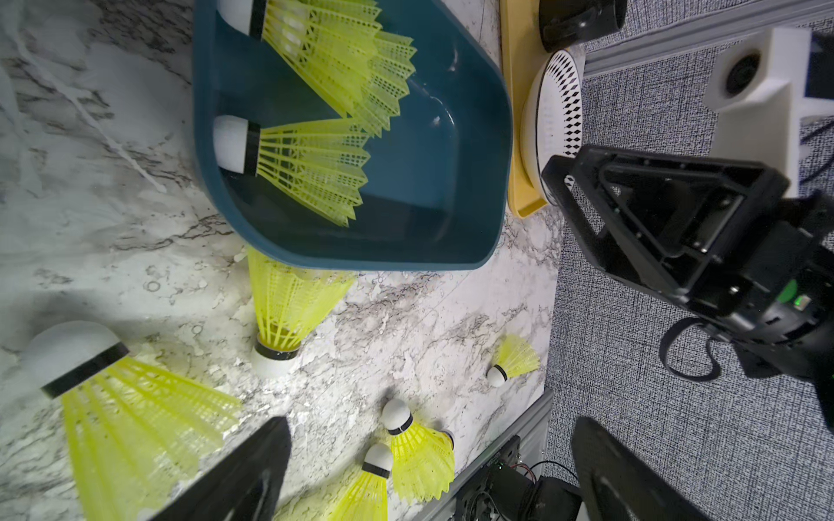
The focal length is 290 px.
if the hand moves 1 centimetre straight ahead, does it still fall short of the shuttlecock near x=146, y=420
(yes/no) yes
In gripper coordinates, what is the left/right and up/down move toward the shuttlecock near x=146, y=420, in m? You'd move 0.119 metres left and 0.023 metres down.
